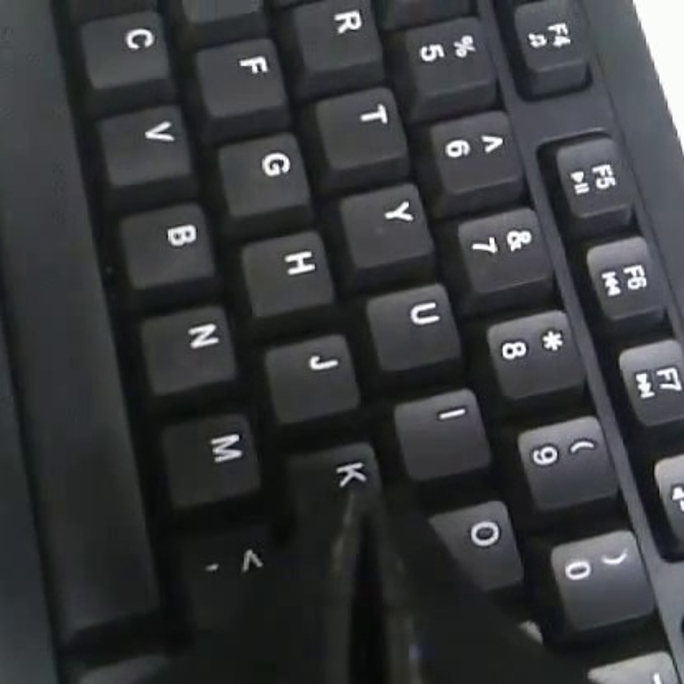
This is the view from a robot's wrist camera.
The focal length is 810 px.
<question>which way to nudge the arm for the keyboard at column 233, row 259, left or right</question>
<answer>left</answer>
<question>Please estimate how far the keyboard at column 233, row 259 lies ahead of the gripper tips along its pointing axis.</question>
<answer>about 3.7 centimeters</answer>
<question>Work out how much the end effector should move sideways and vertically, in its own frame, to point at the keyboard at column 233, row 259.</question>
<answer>left: 2.2 centimeters, up: 4.1 centimeters</answer>
